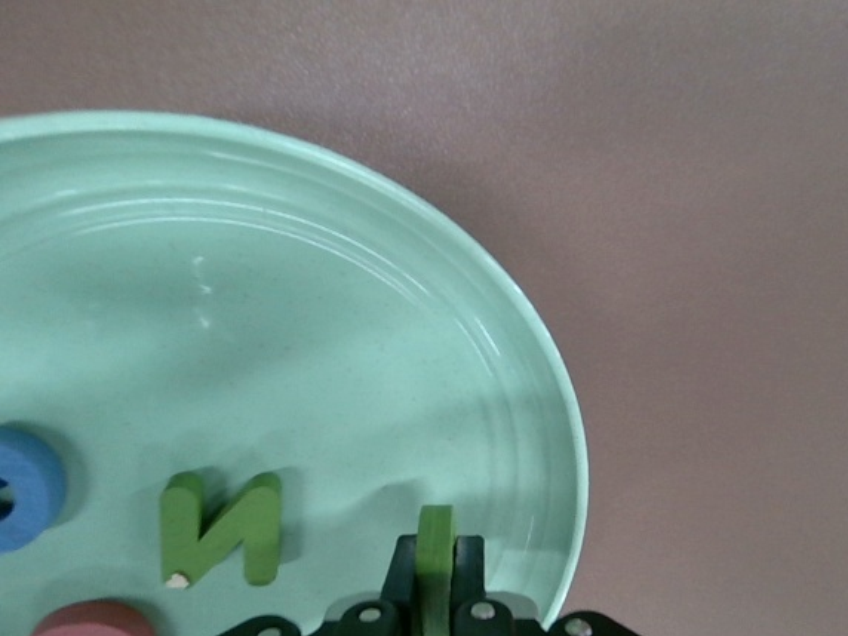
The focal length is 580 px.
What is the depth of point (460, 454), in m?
0.168
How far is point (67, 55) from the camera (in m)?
0.121
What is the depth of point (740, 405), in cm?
19.5
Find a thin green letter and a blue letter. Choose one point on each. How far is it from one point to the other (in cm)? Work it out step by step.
Thin green letter: pixel (433, 530), depth ≈ 14.8 cm
Blue letter: pixel (22, 489), depth ≈ 13.5 cm
Offset in the image plane ≈ 9.8 cm
Depth offset = 14.8 - 13.5 = 1.3 cm
Straight-line distance = √(offset in the image plane² + depth offset²) = √(9.8² + 1.3²) = 9.9 cm
